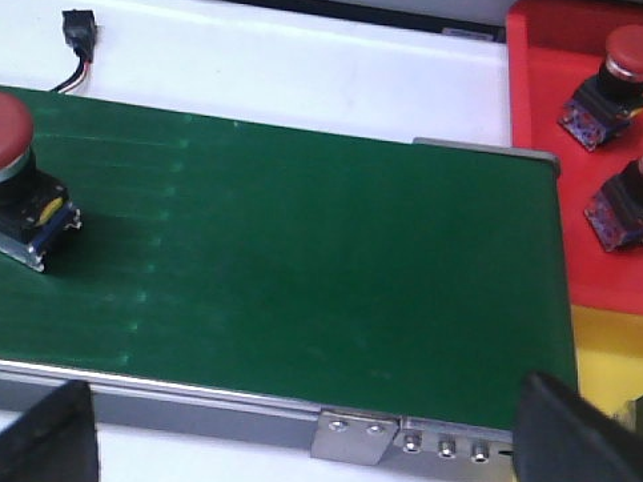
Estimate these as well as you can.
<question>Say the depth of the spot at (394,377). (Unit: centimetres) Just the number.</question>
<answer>27.9</answer>
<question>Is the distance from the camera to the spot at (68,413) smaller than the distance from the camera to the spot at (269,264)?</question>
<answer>Yep.</answer>
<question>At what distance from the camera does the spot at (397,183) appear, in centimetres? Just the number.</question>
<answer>33.5</answer>
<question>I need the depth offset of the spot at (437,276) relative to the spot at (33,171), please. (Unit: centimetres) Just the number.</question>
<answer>4.5</answer>
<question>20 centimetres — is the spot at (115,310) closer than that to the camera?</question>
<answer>Nope.</answer>
